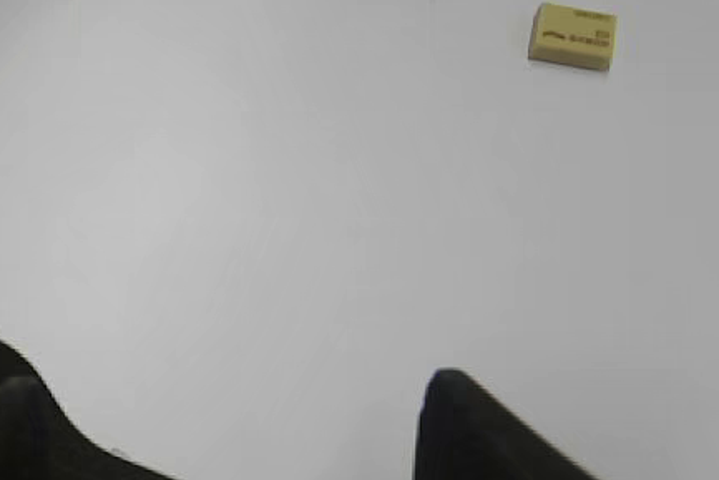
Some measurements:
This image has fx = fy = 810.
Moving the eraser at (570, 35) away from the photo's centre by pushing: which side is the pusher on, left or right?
left

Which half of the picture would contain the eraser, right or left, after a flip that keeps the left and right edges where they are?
right

